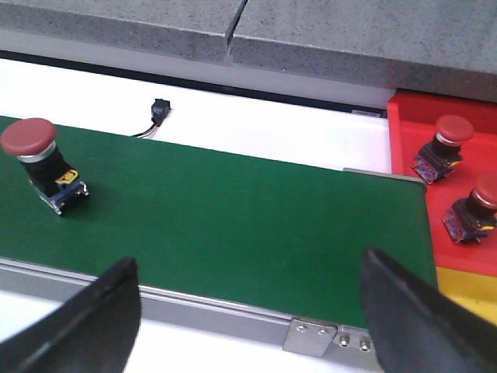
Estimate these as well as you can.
To move the view from the red button @ (28, 136) over to the green conveyor belt @ (258, 232), should the frame pan left or right?
Answer: Right
From the camera's view, does putting your hand on the left side of the red button @ (28, 136) and pushing move the red button @ (28, 136) toward the green conveyor belt @ (258, 232)?
Answer: Yes
Rotate this image 180 degrees: would the green conveyor belt @ (258, 232) then appear higher than the red button @ (28, 136)?
Answer: Yes
